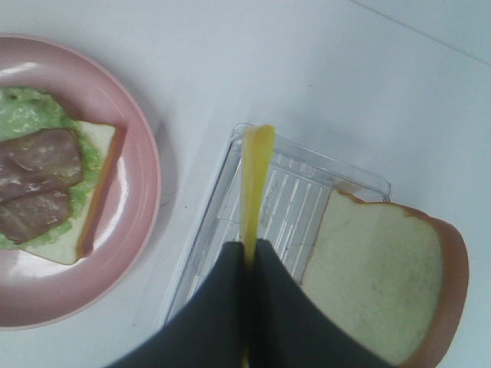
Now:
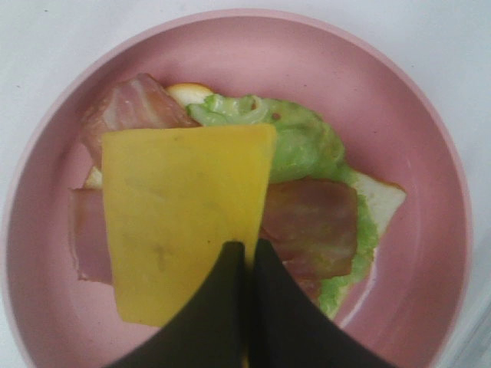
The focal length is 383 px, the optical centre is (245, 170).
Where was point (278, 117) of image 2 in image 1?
[15, 97]
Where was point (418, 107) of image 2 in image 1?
[104, 74]
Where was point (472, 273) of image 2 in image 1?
[195, 172]
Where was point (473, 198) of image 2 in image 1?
[182, 125]
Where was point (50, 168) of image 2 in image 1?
out of view
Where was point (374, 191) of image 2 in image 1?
[93, 130]
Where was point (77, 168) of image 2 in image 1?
out of view
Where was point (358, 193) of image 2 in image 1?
[82, 133]
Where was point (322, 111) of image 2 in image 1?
[60, 90]
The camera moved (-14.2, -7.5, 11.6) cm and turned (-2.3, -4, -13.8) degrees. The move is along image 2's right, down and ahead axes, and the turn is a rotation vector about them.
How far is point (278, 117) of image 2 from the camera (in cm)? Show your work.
Same point in image 1: (15, 97)
Lens distortion: small
Without the rotation = (15, 97) rotated by (2.3, 4, 13.8) degrees = (72, 36)
Parallax in x = 72 - 278 = -206 px
Pixels from centre = 72 - 245 = -173 px
Depth = (focal length * move right - pixels from centre * move ahead) / parallax = (383 * (-14.2) - (-173) * 11.6) / (-206) = (-5438.6 - (-2006.8)) / (-206) = -3431.8 / (-206) = 16.7 cm
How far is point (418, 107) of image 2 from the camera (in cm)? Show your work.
Same point in image 1: (104, 74)
Lens distortion: small
Without the rotation = (104, 74) rotated by (2.3, 4, 13.8) degrees = (160, 32)
Parallax in x = 160 - 418 = -258 px
Pixels from centre = 160 - 245 = -85 px
Depth = (focal length * move right - pixels from centre * move ahead) / parallax = (383 * (-14.2) - (-85) * 11.6) / (-258) = (-5438.6 - (-986)) / (-258) = -4452.6 / (-258) = 17.3 cm
